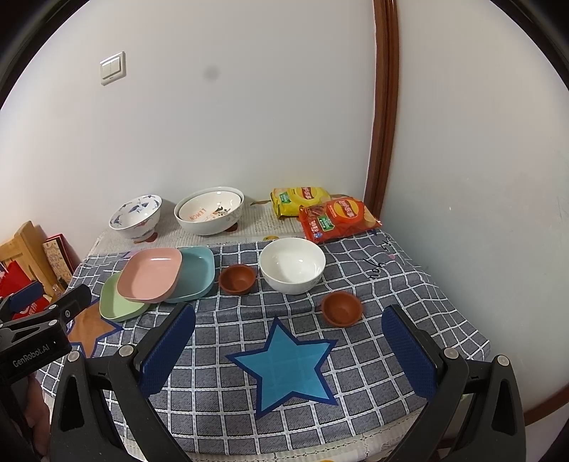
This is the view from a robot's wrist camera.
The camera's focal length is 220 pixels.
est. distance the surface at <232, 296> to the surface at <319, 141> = 50.6 cm.
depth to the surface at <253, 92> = 48.9 cm.
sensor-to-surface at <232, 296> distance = 39.7 cm.
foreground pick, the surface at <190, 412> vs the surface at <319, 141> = The surface at <190, 412>.
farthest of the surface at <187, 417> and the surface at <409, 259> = The surface at <409, 259>.
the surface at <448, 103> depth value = 33.0 cm.
